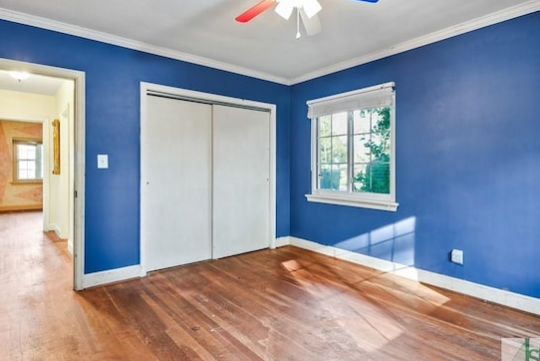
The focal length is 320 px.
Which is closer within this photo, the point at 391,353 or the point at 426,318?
the point at 391,353

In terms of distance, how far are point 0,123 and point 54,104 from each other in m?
3.94

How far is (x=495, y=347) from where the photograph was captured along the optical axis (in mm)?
1998

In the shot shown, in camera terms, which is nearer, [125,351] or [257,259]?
[125,351]

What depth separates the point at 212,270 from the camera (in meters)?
3.62

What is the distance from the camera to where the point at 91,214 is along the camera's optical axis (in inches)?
124

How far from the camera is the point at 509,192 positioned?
253cm

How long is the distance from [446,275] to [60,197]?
18.0 ft

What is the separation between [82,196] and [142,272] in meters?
0.99

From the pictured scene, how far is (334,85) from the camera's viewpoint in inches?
156

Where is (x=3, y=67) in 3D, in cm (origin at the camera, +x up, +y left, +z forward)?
(94, 221, 271)

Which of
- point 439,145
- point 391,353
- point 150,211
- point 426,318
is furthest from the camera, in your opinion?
point 150,211

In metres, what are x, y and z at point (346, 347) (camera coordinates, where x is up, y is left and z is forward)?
(-1.08, -0.50, 2.07)

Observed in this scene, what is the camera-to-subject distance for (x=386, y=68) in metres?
3.39

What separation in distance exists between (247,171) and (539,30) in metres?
3.28

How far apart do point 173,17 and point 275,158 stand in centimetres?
229

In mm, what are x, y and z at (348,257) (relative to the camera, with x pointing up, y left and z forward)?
(-941, -962, 3866)

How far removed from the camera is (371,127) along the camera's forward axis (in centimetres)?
360

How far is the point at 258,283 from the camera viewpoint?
10.5ft

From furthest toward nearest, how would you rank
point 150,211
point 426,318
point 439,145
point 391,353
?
point 150,211 > point 439,145 > point 426,318 > point 391,353

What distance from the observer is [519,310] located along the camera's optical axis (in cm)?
248

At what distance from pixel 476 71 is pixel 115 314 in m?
3.64
